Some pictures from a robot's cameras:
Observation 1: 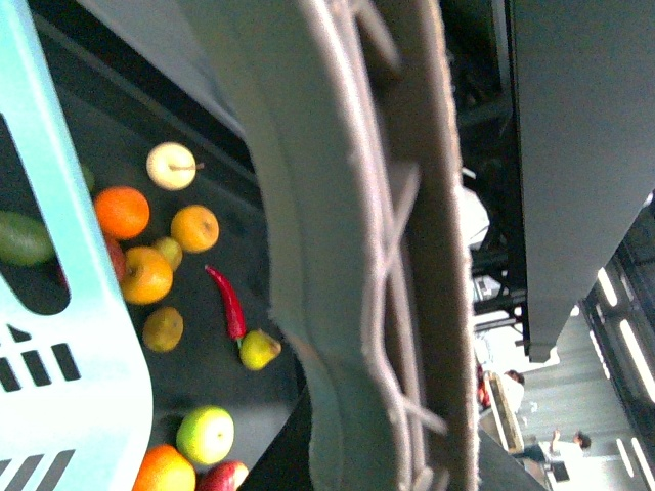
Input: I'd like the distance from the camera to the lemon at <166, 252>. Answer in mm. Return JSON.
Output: {"answer_mm": 586}
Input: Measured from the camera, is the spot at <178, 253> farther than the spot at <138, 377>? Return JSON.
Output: {"answer": true}
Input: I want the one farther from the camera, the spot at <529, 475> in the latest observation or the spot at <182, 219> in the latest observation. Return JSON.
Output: {"answer": "spot at <182, 219> in the latest observation"}
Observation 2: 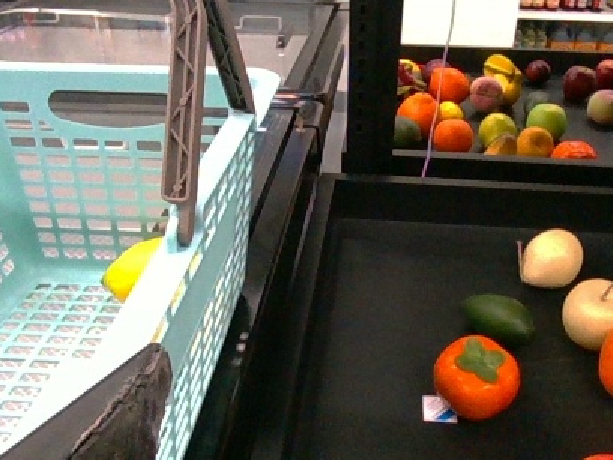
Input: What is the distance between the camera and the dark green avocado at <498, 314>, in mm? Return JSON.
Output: {"answer_mm": 676}
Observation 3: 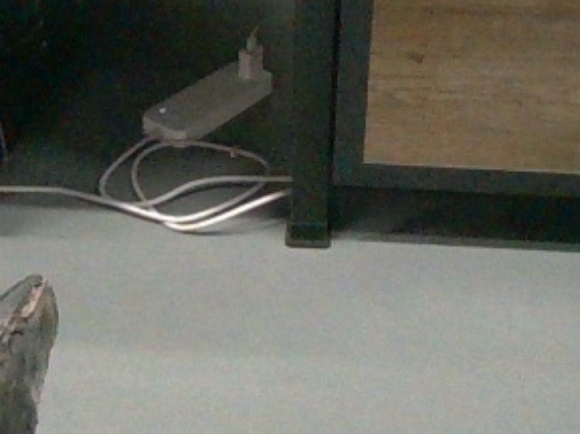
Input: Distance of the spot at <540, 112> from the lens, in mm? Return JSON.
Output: {"answer_mm": 829}
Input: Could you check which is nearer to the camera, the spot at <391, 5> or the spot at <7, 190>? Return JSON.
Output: {"answer": "spot at <391, 5>"}
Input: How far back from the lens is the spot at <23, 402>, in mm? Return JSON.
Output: {"answer_mm": 93}
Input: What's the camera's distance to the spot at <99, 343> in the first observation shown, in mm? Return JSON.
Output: {"answer_mm": 203}
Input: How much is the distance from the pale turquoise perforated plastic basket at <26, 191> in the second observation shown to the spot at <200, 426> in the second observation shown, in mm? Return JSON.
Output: {"answer_mm": 264}
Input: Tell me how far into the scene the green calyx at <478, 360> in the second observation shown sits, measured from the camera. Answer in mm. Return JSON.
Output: {"answer_mm": 588}
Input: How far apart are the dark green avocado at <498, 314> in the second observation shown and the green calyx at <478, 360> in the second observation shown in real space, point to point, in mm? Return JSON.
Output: {"answer_mm": 106}
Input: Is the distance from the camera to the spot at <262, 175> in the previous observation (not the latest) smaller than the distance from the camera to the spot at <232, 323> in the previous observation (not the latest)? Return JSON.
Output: {"answer": false}
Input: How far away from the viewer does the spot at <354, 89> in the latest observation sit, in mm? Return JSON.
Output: {"answer_mm": 816}
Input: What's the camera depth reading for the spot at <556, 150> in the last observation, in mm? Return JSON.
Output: {"answer_mm": 859}
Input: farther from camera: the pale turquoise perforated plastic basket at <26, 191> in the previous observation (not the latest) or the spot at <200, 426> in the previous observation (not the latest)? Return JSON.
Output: {"answer": "pale turquoise perforated plastic basket at <26, 191> in the previous observation (not the latest)"}
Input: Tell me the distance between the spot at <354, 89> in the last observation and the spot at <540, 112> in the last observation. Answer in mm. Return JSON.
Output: {"answer_mm": 197}
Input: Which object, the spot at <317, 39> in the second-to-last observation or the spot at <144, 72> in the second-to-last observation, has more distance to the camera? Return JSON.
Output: {"answer": "spot at <317, 39> in the second-to-last observation"}
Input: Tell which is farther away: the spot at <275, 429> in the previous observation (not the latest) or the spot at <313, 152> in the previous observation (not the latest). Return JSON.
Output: {"answer": "spot at <313, 152> in the previous observation (not the latest)"}
